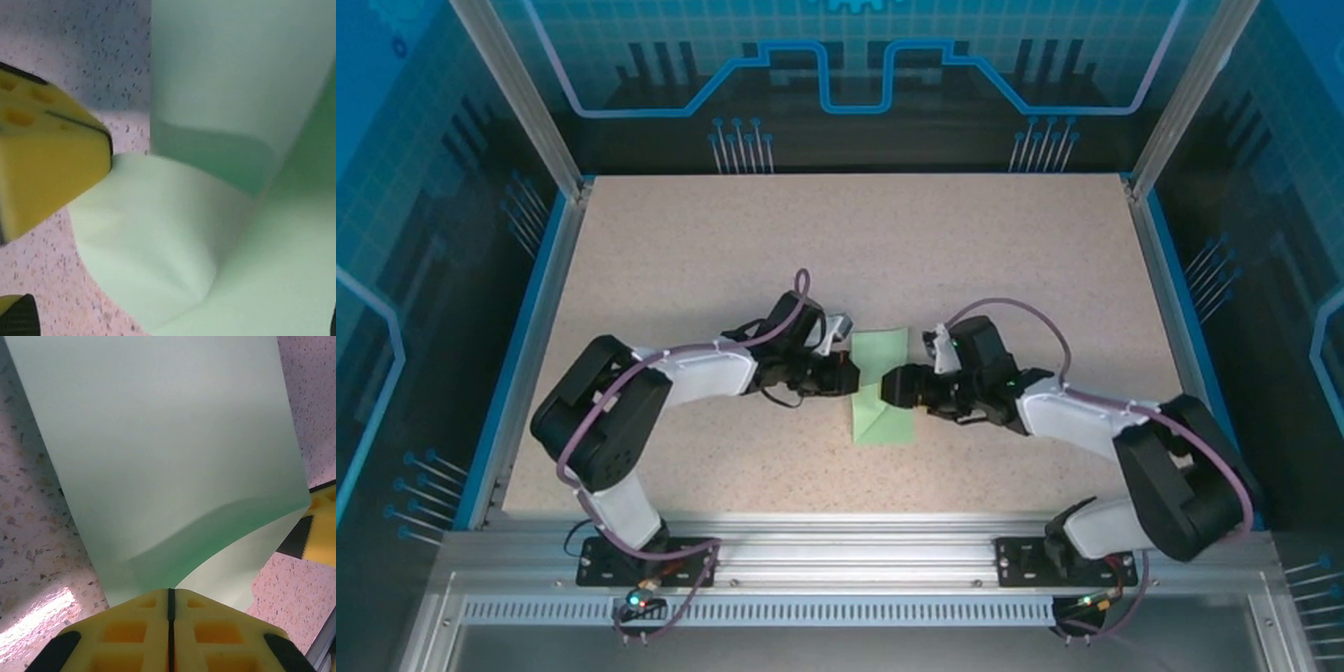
In the plane normal to the approach direction, the tool must move to align with the flat sheet located at 334,222 by forty-five millimetres right and two millimetres up.
The remaining forward travel before the fingers are even with the flat sheet located at 334,222 is thirty-four millimetres.
